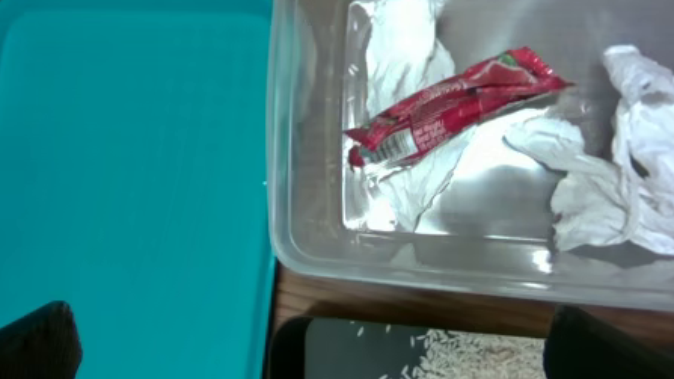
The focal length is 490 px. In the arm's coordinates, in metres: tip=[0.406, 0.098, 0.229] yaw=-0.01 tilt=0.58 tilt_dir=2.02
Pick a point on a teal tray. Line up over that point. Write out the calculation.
Teal tray: at (107, 218)
Going straight down, the gripper lands at: (408, 235)
Gap right in the image ≈ -0.238 m
Gap up in the image ≈ 0.005 m
Image right, in the arm's axes = (cos(yaw), sin(yaw)) = (cos(-0.01), sin(-0.01)) = (1.000, -0.010)
Image up, in the arm's axes = (-sin(yaw), cos(yaw)) = (0.010, 1.000)
Move = gap right * image right + gap up * image up = -0.238 * (1.000, -0.010) + 0.005 * (0.010, 1.000) = (-0.238, 0.007) m
New position = tip + move = (0.406, 0.098) + (-0.238, 0.007) = (0.168, 0.105) m
Distance to move = sqrt((-0.238)^2 + 0.007^2) = 0.238 m
Lined up to begin with (within 0.02 m)? 0.238 >= 0.02, so no
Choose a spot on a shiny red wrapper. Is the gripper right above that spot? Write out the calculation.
Shiny red wrapper: at (513, 77)
Going straight down, the gripper lands at: (408, 235)
Gap right in the image ≈ 0.063 m
Gap up in the image ≈ 0.095 m
Image right, in the arm's axes = (cos(yaw), sin(yaw)) = (cos(-0.01), sin(-0.01)) = (1.000, -0.010)
Image up, in the arm's axes = (-sin(yaw), cos(yaw)) = (0.010, 1.000)
Move = gap right * image right + gap up * image up = 0.063 * (1.000, -0.010) + 0.095 * (0.010, 1.000) = (0.064, 0.094) m
New position = tip + move = (0.406, 0.098) + (0.064, 0.094) = (0.470, 0.192) m
Distance to move = sqrt(0.064^2 + 0.094^2) = 0.114 m
Lined up (within 0.02 m)? 0.114 >= 0.02, so no
